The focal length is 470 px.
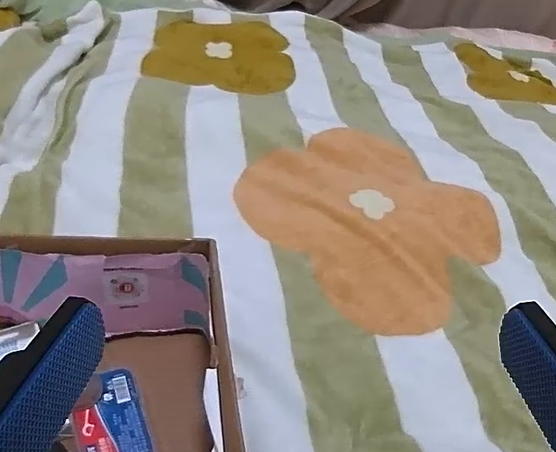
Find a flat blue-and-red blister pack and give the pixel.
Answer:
(116, 425)

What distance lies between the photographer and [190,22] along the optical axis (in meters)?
0.795

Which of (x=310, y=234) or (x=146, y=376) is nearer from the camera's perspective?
(x=146, y=376)

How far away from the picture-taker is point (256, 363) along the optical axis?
0.347 metres

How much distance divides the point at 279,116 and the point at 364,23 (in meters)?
0.577

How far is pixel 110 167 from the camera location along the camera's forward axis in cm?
49.7

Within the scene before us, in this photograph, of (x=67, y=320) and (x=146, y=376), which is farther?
(x=146, y=376)

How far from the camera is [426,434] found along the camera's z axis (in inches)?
12.29

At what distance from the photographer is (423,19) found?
3.457 ft

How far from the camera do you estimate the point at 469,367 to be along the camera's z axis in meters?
0.358

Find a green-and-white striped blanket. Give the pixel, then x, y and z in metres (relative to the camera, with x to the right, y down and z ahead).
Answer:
[380,129], at (0.137, -0.129, 0.613)

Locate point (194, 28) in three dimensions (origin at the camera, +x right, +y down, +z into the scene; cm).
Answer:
(-15.3, -34.6, 77.6)

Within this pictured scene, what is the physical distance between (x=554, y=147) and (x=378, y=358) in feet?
1.312

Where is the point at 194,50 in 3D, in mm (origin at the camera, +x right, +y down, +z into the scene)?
(-140, -284, 724)

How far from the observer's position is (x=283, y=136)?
55.6 centimetres

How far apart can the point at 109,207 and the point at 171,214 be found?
2.53 inches

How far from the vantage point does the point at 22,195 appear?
0.443 meters

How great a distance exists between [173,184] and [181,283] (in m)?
0.201

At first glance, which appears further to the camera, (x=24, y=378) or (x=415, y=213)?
(x=415, y=213)
